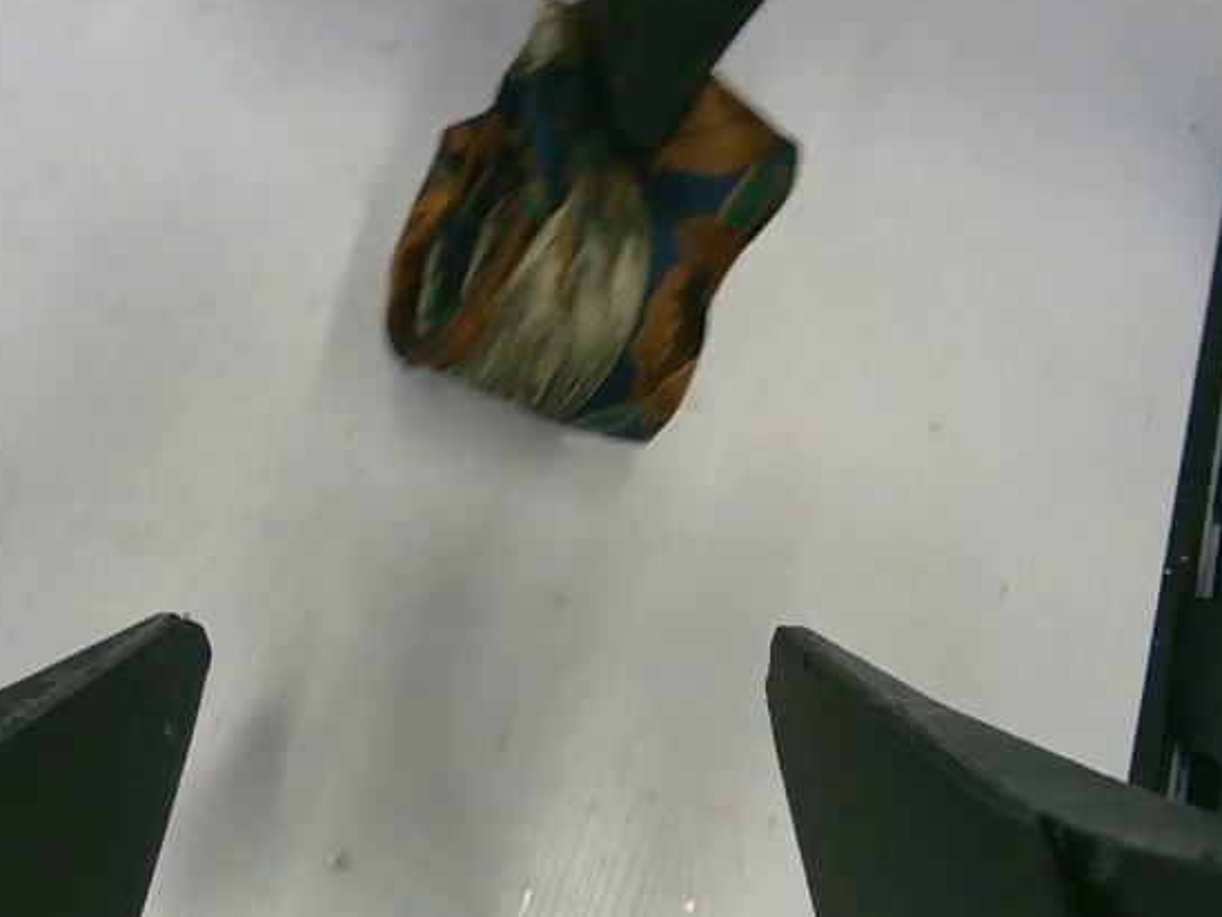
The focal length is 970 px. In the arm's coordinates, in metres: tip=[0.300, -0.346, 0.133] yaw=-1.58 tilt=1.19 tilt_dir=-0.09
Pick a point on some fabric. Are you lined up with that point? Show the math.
Fabric: pixel (575, 241)
Going straight down, the gripper lands at: (407, 720)
Gap right in the picture ≈ 0.022 m
Gap up in the picture ≈ 0.090 m
Picture right, in the arm's axes = (cos(yaw), sin(yaw)) = (cos(-1.58), sin(-1.58)) = (-0.009, -1.000)
Picture up, in the arm's axes = (-sin(yaw), cos(yaw)) = (1.000, -0.009)
Move = gap right × picture right + gap up × picture up = 0.022 × (-0.009, -1.000) + 0.090 × (1.000, -0.009) = (0.090, -0.023) m
Goal = tip + move = (0.300, -0.346) + (0.090, -0.023) = (0.390, -0.369) m
Distance to move = √(0.090² + (-0.023)²) = 0.093 m
Lined up (within 0.02 m)? 0.093 ≥ 0.02, so no
